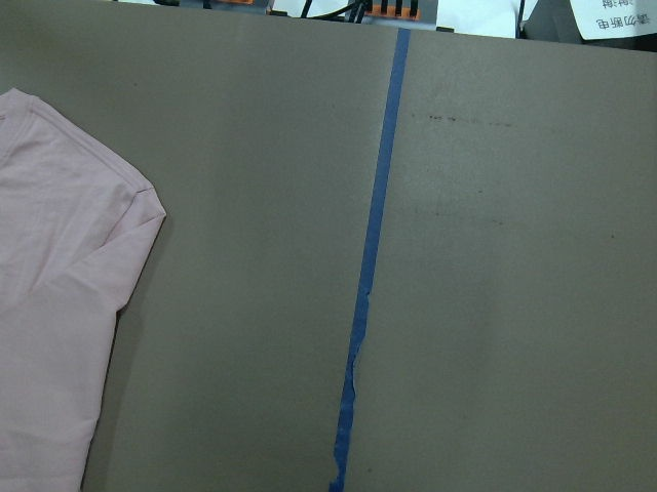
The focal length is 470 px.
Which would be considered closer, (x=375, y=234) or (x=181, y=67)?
(x=375, y=234)

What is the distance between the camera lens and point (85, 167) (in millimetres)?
386

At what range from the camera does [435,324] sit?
343mm

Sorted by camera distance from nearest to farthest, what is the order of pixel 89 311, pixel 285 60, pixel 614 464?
pixel 614 464 < pixel 89 311 < pixel 285 60

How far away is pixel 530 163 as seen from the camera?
36.7cm

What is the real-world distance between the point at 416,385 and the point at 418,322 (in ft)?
0.146

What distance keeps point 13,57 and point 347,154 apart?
0.307m

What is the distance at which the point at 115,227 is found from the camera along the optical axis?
37.2 cm

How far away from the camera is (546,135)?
371 mm

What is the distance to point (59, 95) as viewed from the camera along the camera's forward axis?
40.3 cm

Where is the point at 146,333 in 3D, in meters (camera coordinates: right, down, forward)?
(-0.137, 0.067, 0.353)

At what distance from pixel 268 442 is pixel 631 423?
24.9 cm

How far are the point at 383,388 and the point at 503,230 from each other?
5.81 inches

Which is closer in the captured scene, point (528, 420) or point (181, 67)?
point (528, 420)

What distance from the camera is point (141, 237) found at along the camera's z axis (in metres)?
0.368

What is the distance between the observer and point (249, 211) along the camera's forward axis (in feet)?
1.215

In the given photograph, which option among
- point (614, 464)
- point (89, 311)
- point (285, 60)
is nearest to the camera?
point (614, 464)

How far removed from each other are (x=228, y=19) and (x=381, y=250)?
0.241 m

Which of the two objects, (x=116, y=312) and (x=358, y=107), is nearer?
(x=116, y=312)

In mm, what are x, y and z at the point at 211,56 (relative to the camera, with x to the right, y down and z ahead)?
(-100, -160, 403)

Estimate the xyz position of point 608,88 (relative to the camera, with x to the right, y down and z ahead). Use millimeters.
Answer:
(222, -125, 377)

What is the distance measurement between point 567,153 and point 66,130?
0.404 m

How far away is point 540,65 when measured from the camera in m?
0.385
